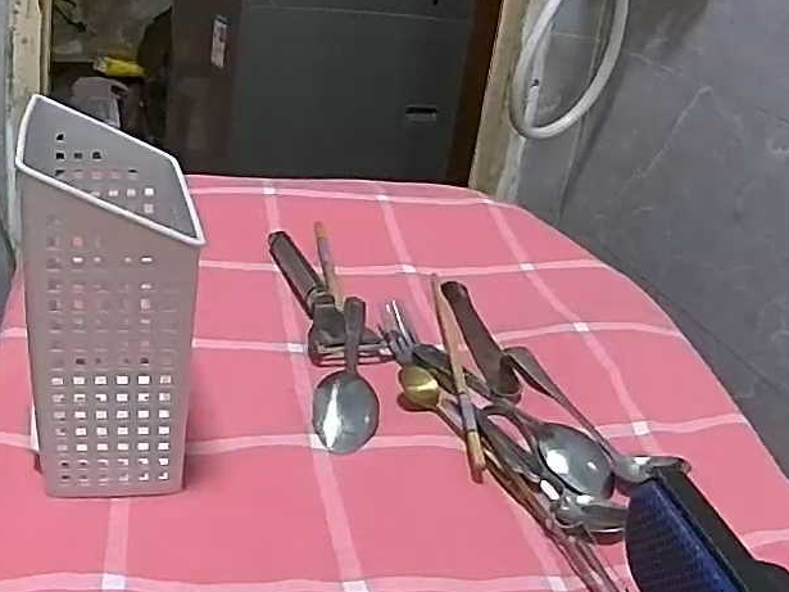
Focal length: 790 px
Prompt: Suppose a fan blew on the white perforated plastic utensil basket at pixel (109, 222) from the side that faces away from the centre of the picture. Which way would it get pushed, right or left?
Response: Right.

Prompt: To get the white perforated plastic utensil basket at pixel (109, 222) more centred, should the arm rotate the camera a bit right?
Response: No.

